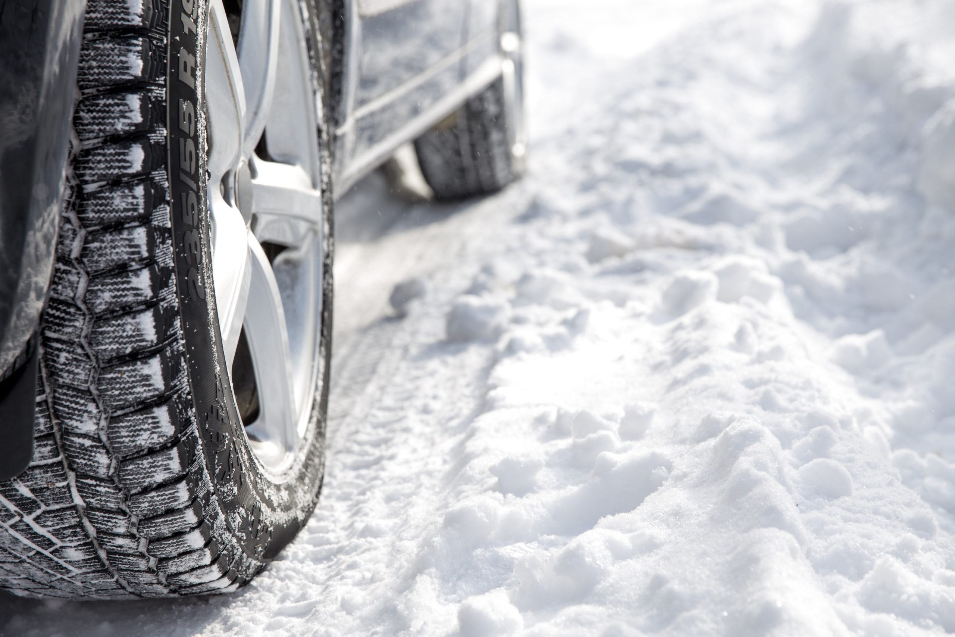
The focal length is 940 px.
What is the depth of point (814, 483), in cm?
76.7
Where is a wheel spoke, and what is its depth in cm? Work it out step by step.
Position in the image: (269, 357)
Edge pixels: (250, 235), (279, 453)
Size in the image = √((279 - 250)² + (453 - 235)²) = 220 px
True size ≈ 19.2 cm
Distance = focal length · true size / size in the image = 940 · 19.2 / 220 = 82.0 cm
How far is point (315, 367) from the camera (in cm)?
89.9
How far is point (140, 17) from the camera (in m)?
0.644
